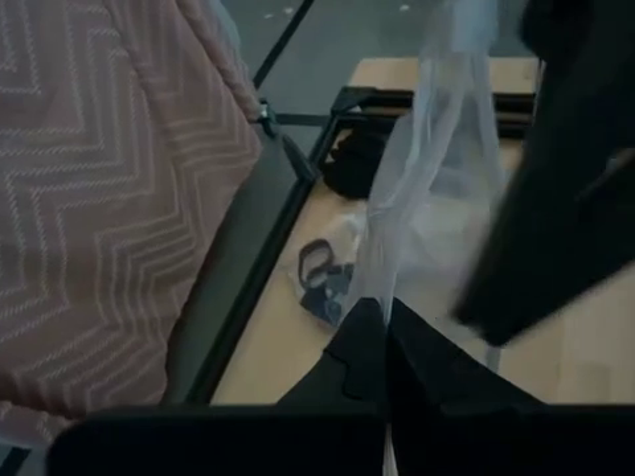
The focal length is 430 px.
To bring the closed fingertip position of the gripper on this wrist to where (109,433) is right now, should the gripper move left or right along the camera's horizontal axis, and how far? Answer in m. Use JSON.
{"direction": "left", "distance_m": 0.034}

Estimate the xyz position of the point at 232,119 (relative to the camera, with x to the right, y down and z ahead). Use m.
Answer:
(-0.268, -0.373, 1.373)

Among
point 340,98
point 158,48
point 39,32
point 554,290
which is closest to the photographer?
point 554,290

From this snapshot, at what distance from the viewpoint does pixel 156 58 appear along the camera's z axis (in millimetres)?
1139

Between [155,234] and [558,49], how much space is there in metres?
1.212

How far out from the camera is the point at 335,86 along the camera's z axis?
6.693 feet

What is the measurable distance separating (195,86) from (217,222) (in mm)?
429

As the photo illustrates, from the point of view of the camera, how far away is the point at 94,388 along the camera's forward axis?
3.391 ft

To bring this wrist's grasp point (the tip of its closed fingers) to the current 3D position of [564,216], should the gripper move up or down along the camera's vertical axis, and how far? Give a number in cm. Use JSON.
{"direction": "up", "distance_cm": 2.3}

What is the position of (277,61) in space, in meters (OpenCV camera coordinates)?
(-0.213, -0.942, 2.307)

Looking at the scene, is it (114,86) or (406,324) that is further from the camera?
(114,86)

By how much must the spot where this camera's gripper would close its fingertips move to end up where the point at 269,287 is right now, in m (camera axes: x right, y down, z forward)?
(-0.077, 0.043, 0.439)

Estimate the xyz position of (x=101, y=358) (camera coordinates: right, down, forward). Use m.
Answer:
(-0.517, 0.291, 1.052)

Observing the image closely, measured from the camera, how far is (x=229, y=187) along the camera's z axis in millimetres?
1465

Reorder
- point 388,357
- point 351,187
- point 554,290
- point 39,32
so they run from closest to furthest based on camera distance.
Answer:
1. point 554,290
2. point 388,357
3. point 351,187
4. point 39,32

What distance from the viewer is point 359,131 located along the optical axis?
25.34 inches

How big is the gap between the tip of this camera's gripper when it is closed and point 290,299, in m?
0.425

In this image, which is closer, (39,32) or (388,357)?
(388,357)

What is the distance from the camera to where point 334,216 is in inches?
22.99

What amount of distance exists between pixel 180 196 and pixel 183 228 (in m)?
0.095

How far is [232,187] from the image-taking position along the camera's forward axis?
147.4 cm

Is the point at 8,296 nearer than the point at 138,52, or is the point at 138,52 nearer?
the point at 8,296

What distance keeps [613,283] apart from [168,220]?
1.089m

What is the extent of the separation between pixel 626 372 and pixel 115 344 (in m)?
1.083

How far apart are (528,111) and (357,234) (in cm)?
30.4

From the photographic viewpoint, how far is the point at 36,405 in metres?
0.939

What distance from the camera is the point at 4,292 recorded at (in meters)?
0.877
